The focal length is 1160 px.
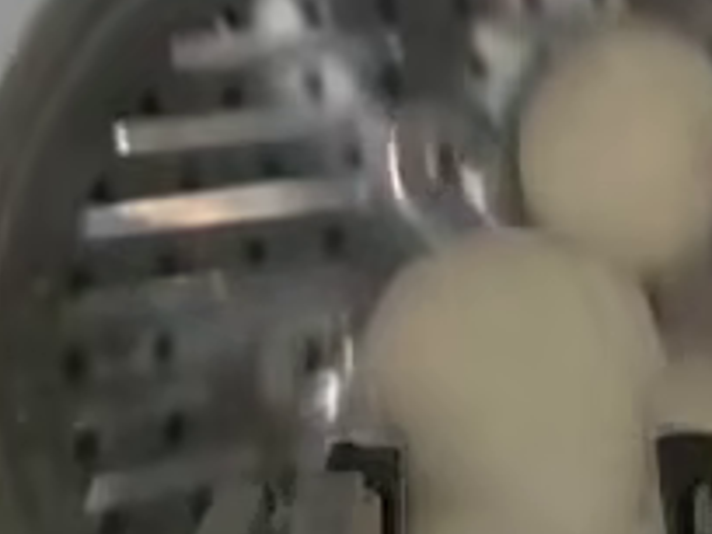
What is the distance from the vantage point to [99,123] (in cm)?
32.4

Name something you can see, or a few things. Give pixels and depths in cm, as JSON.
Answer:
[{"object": "perforated tray", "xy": [221, 232], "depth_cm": 33.7}]

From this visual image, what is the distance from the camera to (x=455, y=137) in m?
0.357

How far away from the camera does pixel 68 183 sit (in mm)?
318

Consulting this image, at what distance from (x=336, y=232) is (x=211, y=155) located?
4.3cm

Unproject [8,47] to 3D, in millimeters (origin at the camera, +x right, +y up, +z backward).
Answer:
(-138, 89, -475)

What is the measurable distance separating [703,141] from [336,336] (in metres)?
0.123

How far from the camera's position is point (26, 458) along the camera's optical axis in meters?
0.304

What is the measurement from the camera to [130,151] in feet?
1.086

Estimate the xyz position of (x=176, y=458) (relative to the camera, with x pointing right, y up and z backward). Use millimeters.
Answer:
(-49, -52, -331)

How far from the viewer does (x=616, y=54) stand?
340mm

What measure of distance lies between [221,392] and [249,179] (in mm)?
61

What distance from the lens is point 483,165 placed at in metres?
0.358

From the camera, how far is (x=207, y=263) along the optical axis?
0.335 meters

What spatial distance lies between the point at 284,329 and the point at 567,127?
3.99 inches

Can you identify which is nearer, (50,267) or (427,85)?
(50,267)
